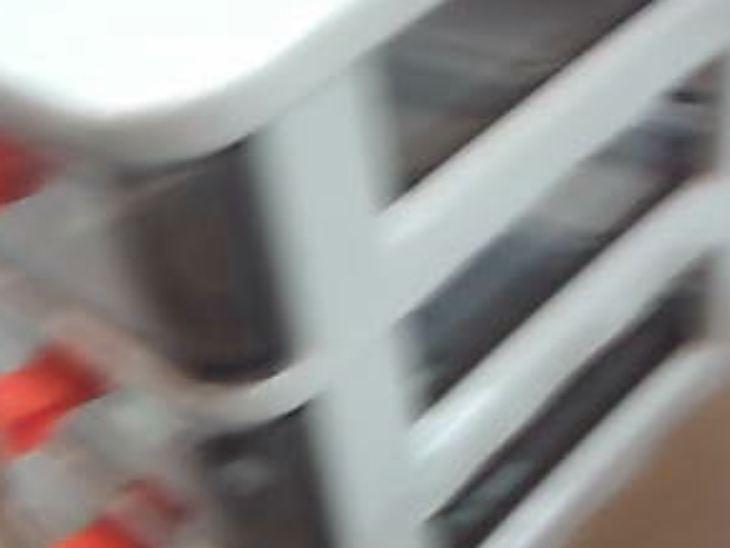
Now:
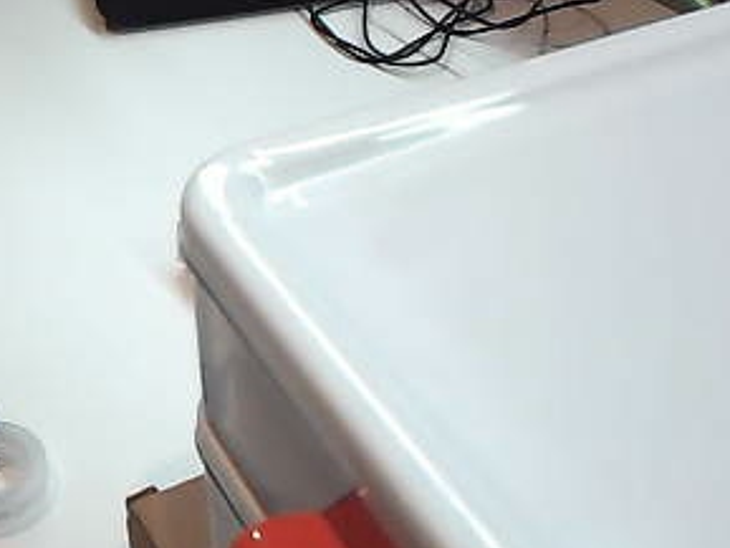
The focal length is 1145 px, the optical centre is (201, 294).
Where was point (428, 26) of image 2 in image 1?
hidden
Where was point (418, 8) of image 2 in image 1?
hidden
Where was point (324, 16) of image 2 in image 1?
hidden
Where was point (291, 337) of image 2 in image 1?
out of view
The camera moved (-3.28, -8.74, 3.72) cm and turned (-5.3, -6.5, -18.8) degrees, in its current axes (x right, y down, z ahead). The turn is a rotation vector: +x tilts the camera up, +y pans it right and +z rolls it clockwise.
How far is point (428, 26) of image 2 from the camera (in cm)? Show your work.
Same point in image 1: hidden, so can't triangulate
Depth ≈ 75.1 cm
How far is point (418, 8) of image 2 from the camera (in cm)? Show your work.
Same point in image 1: hidden, so can't triangulate
Depth ≈ 77.0 cm
